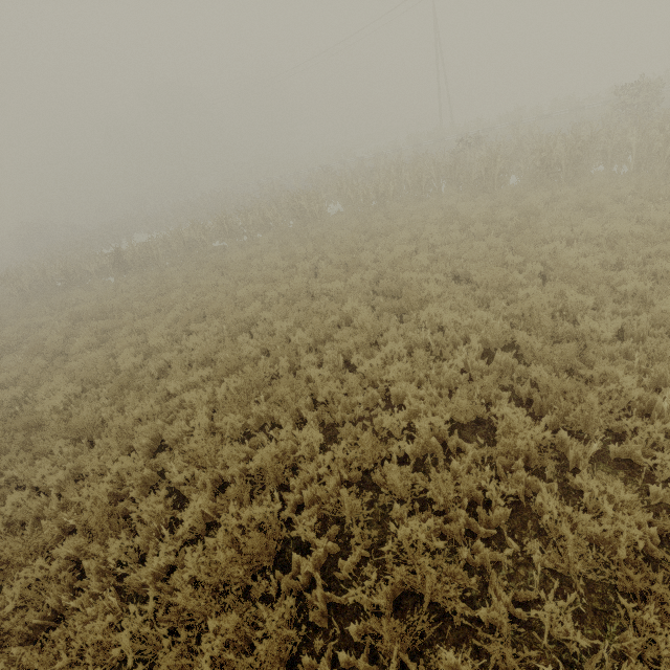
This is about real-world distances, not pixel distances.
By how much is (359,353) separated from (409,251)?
4921 mm

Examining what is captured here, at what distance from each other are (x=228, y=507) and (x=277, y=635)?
184 centimetres

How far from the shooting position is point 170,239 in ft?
68.6

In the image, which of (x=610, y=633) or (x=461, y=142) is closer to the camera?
(x=610, y=633)

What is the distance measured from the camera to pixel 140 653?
361 centimetres

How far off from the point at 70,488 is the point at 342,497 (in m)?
4.54

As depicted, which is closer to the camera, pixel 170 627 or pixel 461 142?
pixel 170 627

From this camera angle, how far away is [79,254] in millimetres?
24406

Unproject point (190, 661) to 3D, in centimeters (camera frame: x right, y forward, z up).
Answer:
(-142, 328, -319)

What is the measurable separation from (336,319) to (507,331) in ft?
12.5

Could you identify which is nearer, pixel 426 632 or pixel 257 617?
pixel 426 632

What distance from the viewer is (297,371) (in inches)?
282

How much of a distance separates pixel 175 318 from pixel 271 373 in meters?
6.37

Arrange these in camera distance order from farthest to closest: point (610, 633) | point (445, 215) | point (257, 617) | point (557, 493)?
point (445, 215)
point (557, 493)
point (257, 617)
point (610, 633)

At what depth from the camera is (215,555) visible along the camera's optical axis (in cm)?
398

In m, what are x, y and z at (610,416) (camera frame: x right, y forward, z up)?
(3.64, 4.43, -1.07)

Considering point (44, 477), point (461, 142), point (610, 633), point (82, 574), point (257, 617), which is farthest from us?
point (461, 142)

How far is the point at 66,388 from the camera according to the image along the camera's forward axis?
830 centimetres

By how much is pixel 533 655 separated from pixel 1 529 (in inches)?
299

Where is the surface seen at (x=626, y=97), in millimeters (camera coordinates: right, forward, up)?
(14034, 16125, 11413)

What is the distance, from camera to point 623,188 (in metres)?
10.5
